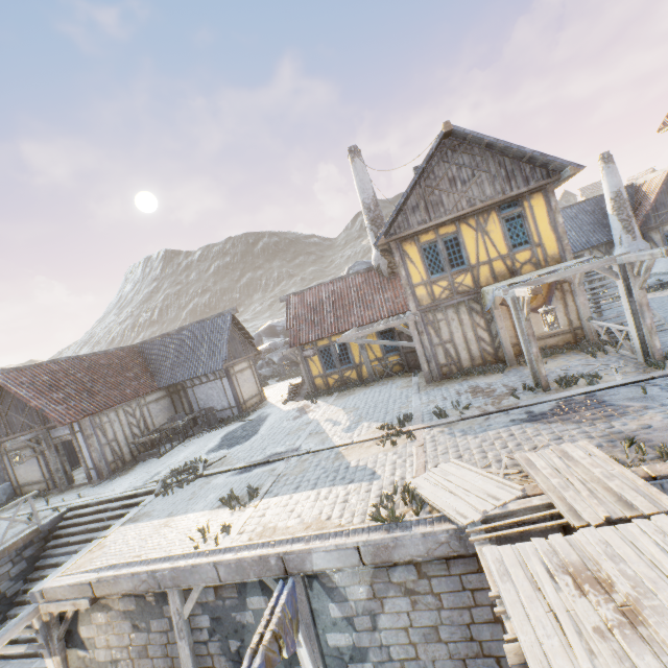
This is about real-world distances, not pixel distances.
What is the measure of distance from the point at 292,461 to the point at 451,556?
5.62m

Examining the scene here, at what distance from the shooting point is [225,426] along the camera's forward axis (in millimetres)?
17750

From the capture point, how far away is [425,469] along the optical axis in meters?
7.30

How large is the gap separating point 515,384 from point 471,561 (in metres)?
6.57

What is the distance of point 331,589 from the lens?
598cm

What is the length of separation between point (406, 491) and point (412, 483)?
34 centimetres

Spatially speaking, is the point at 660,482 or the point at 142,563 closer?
the point at 660,482

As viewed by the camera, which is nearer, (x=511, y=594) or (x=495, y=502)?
(x=511, y=594)

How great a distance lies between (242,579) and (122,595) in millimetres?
3206

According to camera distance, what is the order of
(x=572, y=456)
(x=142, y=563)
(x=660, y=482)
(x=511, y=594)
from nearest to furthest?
1. (x=511, y=594)
2. (x=660, y=482)
3. (x=572, y=456)
4. (x=142, y=563)

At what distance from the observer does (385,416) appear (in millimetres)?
11375

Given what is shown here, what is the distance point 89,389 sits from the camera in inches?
638

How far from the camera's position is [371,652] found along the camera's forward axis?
574cm

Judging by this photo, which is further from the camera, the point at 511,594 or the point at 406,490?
the point at 406,490

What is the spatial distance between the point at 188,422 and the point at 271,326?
84.5 ft

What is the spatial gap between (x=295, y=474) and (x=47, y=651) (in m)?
6.45

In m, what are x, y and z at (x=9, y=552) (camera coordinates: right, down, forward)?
(-10.39, 7.01, 10.71)

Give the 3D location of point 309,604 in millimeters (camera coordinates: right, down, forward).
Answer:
(-442, 4881, 6020)

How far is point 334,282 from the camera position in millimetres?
19094

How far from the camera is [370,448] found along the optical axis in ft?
30.5

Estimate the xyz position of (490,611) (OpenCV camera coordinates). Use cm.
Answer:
(246, 438, 527)

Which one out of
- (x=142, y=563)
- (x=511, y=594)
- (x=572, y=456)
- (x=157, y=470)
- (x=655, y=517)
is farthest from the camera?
(x=157, y=470)

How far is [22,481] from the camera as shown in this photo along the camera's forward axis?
15.9m
